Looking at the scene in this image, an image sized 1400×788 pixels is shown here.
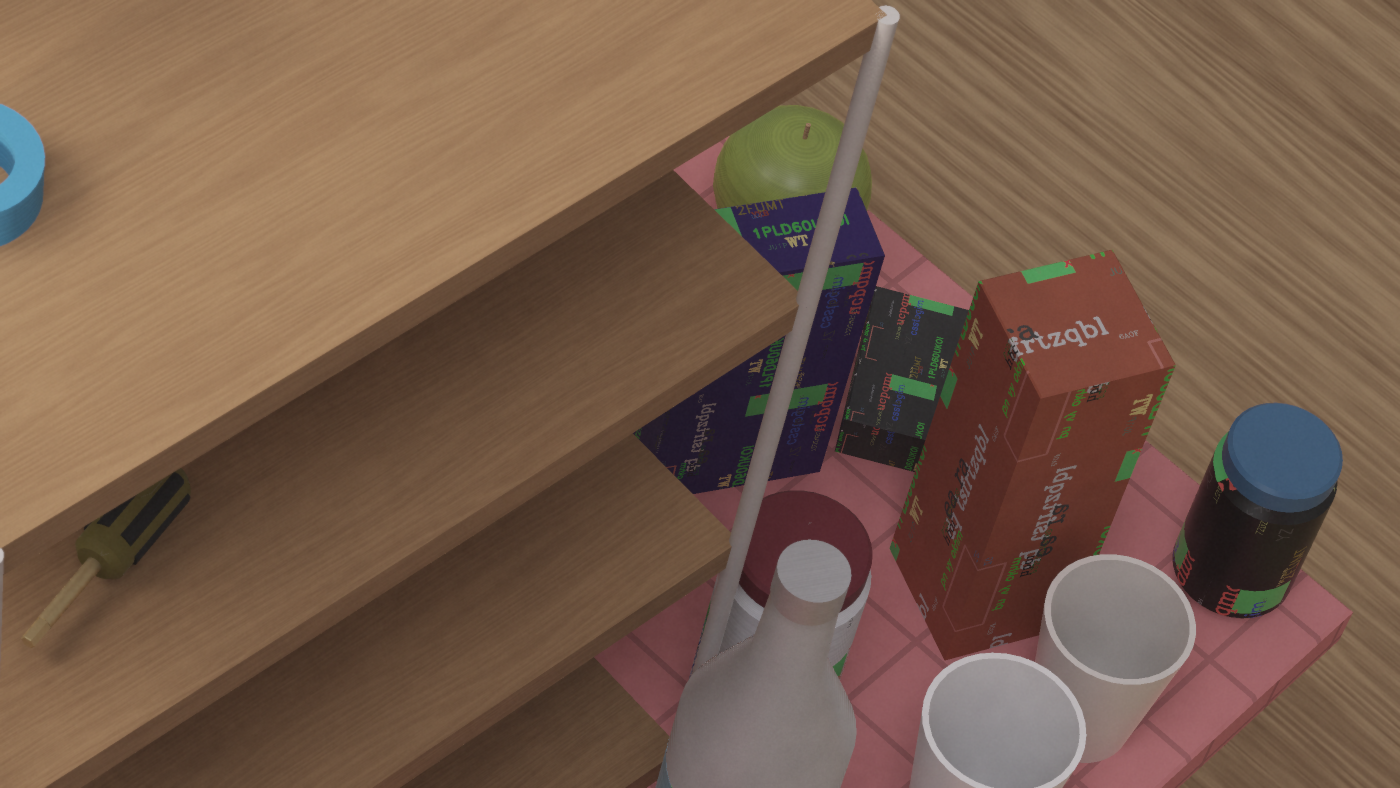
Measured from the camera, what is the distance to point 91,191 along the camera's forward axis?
1.424m

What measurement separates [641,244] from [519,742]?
347 mm

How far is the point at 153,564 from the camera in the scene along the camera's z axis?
154.5 centimetres

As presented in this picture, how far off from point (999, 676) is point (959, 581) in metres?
0.087

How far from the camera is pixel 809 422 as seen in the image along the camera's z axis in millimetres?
2025

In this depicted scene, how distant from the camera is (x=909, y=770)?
1.972m

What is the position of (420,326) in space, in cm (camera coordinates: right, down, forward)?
(-10.9, -2.6, 162.8)

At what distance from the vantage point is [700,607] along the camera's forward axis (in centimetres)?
200.8

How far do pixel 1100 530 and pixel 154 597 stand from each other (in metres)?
0.577

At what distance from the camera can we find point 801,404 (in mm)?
2009

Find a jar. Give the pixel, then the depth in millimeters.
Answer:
(1258, 510), 1979 millimeters

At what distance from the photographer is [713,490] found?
80.67 inches

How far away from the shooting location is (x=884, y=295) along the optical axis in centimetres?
210.1

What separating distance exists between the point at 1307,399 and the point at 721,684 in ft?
4.650

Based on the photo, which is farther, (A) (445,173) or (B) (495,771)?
(B) (495,771)

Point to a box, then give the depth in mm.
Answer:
[1028,447], 1870 mm

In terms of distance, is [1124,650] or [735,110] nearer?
[735,110]

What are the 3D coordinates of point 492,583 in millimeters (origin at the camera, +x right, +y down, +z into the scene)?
(-88, 80, 1770)

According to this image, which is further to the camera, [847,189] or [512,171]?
[847,189]
